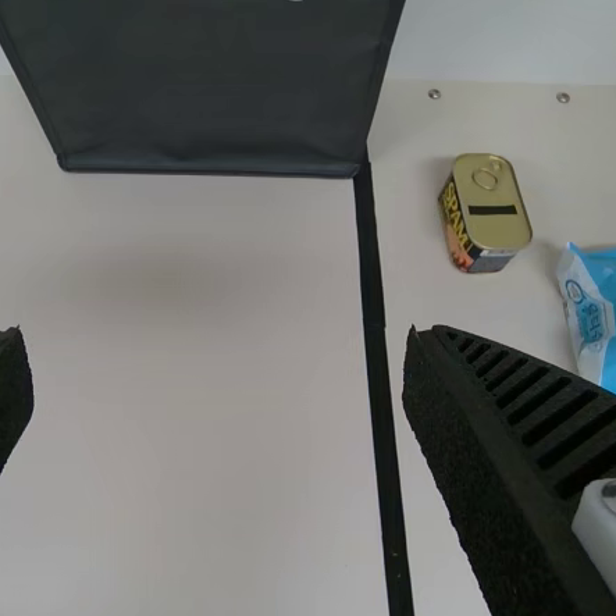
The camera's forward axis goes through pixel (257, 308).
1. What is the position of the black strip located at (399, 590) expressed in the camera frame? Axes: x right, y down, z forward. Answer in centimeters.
[10.2, 20.2, 38.8]
